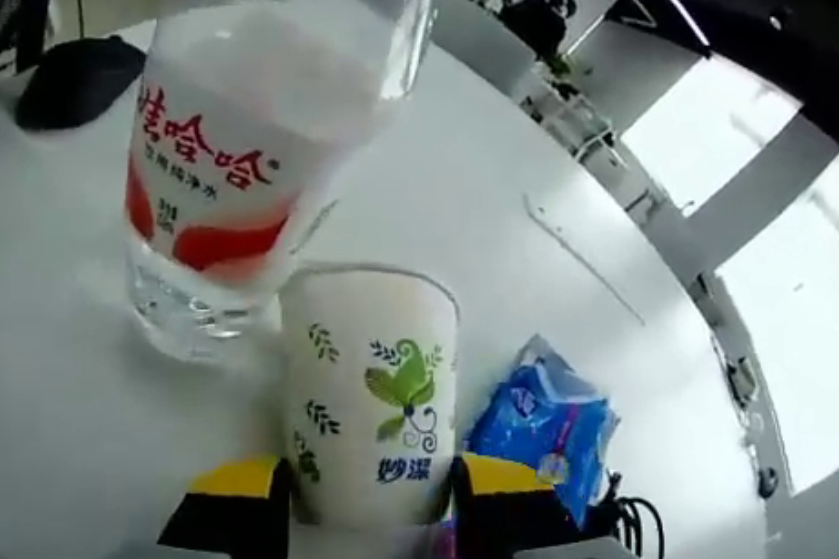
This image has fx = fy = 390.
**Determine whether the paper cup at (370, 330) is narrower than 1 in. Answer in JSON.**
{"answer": false}

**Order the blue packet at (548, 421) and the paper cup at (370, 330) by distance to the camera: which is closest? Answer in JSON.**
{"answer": "paper cup"}

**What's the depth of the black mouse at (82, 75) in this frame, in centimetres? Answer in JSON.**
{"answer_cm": 14}

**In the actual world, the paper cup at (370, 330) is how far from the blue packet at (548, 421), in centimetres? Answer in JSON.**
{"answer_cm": 15}

